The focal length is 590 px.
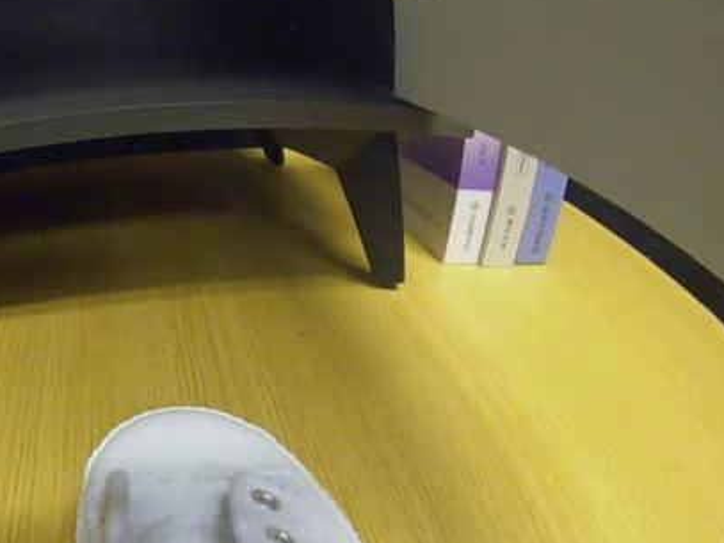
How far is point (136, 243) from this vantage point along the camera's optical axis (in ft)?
1.231

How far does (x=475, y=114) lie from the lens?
0.238 metres

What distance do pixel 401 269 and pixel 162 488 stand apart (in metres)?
0.244

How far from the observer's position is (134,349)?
27.0 centimetres

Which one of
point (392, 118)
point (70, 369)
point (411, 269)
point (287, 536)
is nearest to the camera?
point (287, 536)

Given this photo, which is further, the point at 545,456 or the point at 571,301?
the point at 571,301

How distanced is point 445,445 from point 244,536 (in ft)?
0.482

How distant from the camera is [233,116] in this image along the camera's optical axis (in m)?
0.252

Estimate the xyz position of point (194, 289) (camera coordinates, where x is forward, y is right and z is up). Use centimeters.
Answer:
(33.0, -10.0, -1.2)

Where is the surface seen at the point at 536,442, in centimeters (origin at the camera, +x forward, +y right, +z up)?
(26.7, 9.3, -8.5)

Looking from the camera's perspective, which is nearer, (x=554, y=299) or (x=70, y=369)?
(x=70, y=369)

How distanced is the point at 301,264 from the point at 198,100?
6.29 inches

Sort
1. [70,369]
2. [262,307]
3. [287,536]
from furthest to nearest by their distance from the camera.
1. [262,307]
2. [70,369]
3. [287,536]

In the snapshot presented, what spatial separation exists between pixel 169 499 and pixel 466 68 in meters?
0.226

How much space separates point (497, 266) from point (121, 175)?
13.47 inches

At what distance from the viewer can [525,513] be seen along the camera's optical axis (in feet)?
0.737

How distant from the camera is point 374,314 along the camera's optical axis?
1.107 ft

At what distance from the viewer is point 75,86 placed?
0.918 ft

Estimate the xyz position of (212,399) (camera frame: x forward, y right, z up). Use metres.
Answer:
(0.247, -0.068, -0.067)

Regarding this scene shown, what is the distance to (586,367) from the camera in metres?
0.338

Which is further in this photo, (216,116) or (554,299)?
(554,299)

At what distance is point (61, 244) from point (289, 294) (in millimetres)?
171

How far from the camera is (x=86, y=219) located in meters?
0.405
